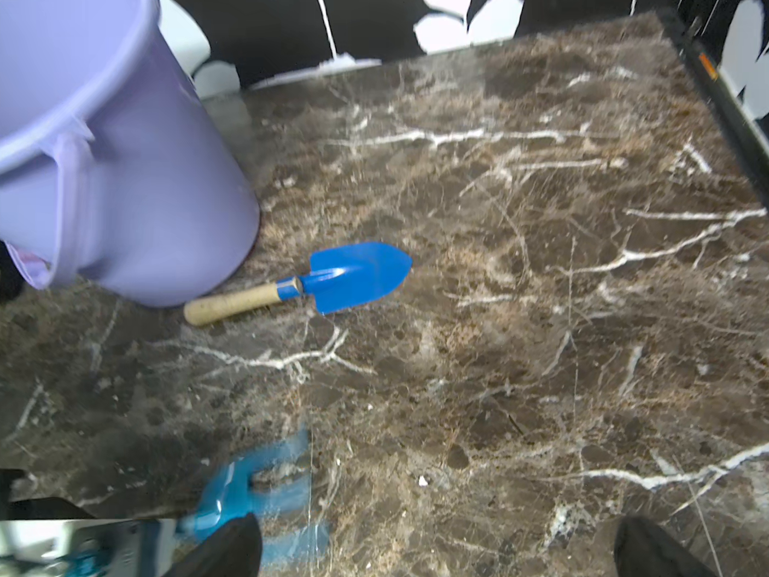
Does the wooden handle near [217, 307] sit sideways between the blue trowel near [356, 273] and the image's left edge?
1) no 2) yes
2) yes
If the photo were rotated 180 degrees, which side of the blue trowel near [356, 273] would the wooden handle near [217, 307] be on, right or left?
1) left 2) right
2) right
